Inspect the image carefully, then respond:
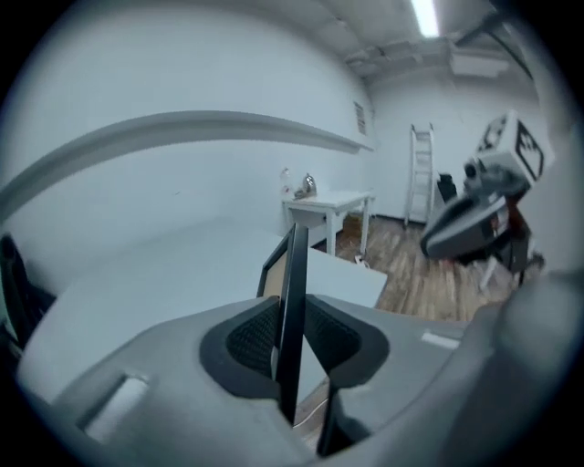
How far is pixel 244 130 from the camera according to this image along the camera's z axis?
3.017 ft

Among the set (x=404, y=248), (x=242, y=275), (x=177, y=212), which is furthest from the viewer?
(x=404, y=248)

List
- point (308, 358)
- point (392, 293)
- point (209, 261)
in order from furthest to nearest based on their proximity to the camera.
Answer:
1. point (392, 293)
2. point (209, 261)
3. point (308, 358)

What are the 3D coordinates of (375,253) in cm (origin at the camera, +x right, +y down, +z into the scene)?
(109.1, 28.0, 164.3)

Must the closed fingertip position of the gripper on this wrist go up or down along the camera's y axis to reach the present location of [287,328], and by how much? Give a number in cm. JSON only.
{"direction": "down", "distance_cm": 2.1}

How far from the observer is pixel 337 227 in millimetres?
2193

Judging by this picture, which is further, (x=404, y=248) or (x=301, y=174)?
(x=404, y=248)

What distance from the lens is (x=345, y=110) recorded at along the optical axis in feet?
4.992

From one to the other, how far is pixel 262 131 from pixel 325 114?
33.40 inches

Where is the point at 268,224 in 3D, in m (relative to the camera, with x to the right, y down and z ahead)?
(-0.223, -0.066, 1.283)

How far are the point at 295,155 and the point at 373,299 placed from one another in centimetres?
141.5

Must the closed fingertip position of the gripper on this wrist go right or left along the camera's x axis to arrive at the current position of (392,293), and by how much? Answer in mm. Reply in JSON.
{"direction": "right", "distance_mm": 893}

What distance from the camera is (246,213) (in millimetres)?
1112

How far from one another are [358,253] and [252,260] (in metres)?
1.652

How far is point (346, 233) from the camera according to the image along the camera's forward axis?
226.5 centimetres

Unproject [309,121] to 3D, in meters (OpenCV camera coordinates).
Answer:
(0.174, -1.107, 1.162)

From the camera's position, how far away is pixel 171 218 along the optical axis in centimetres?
74.4

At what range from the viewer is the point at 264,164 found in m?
1.109

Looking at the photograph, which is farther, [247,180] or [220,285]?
[247,180]

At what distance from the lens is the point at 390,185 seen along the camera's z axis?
2507 millimetres

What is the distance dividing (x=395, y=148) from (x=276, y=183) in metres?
2.737

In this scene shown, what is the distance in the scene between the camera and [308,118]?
114.3cm

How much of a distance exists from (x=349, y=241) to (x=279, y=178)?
1416mm

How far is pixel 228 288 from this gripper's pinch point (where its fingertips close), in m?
0.222

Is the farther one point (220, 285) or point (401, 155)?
point (401, 155)

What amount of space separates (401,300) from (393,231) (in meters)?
1.694

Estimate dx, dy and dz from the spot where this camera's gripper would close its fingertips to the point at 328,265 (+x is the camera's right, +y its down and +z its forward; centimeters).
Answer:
(8.0, 2.9, 21.0)
